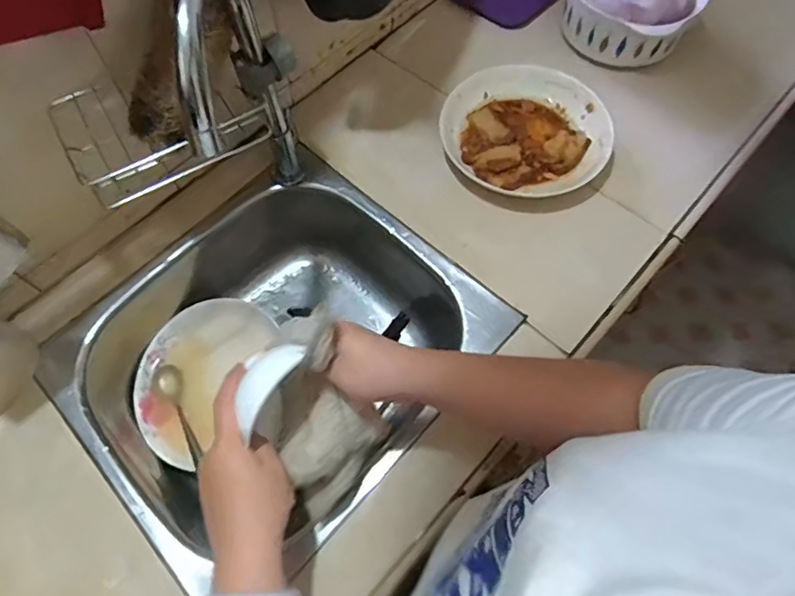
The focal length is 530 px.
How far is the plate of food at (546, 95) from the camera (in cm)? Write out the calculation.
Endpoints: (438, 131), (615, 131)
Actual size ~ 22.7 cm
Size in pixels = 615 - 438 = 177 px
Distance from the camera = focal length * actual size / size in pixels = 530 * 22.7 / 177 = 68.0 cm
